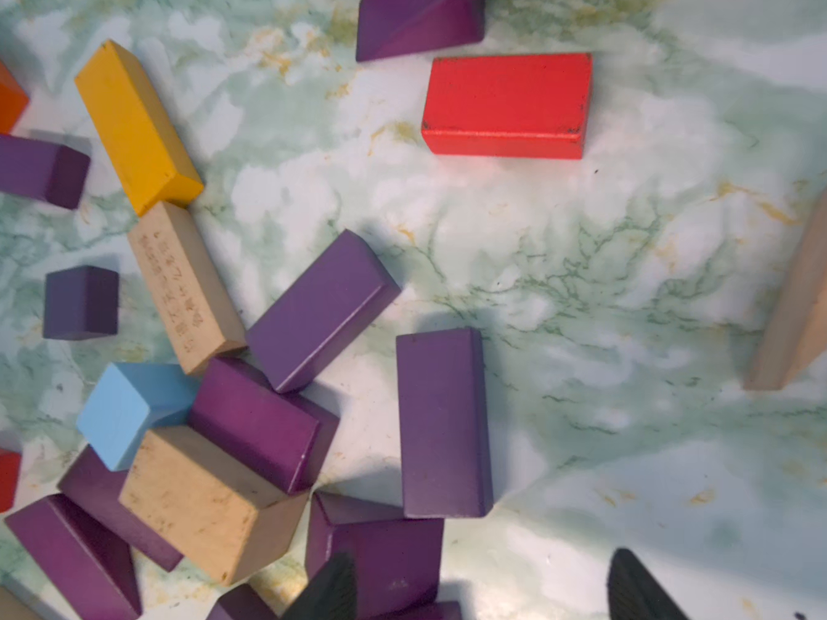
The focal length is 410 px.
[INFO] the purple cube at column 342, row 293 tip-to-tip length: 2.5 inches
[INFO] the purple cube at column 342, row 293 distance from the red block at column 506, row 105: 3.5 inches
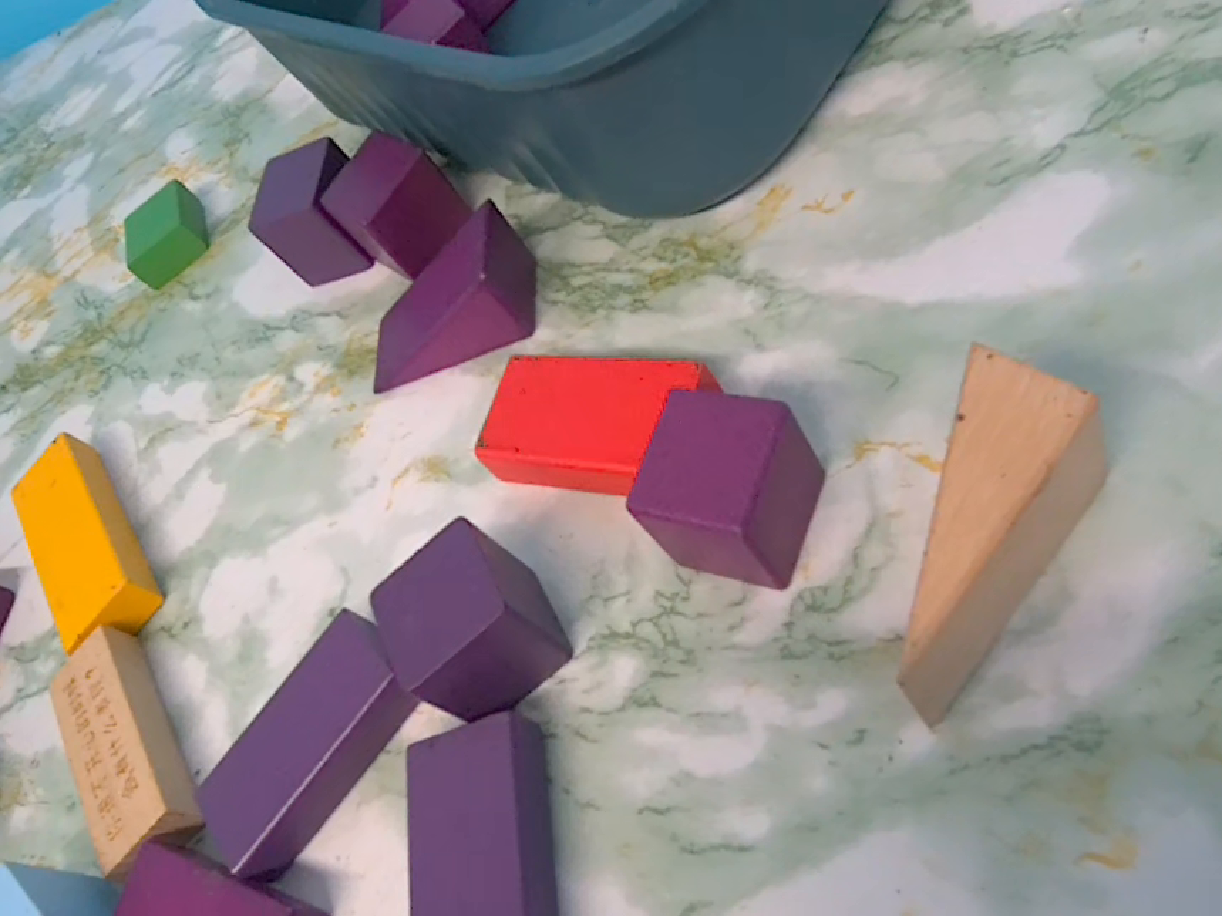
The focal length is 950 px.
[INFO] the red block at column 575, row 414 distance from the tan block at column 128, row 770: 6.0 inches
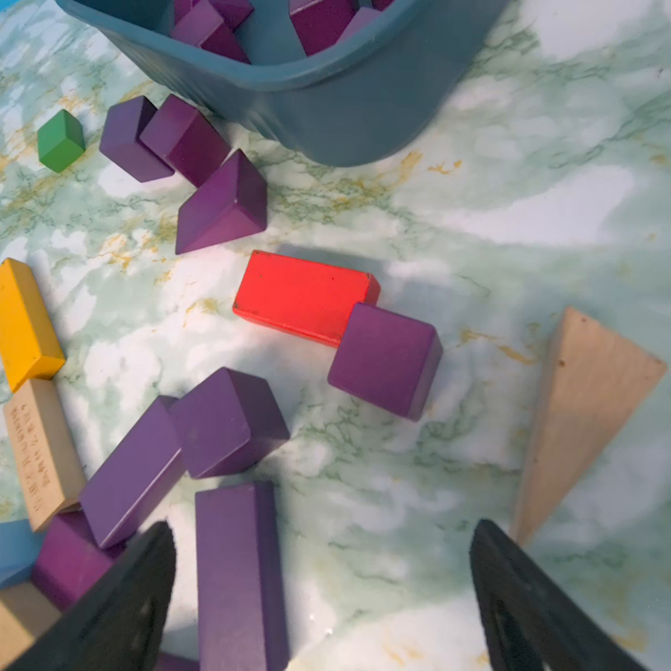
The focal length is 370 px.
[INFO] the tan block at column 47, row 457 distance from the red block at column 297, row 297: 5.9 inches
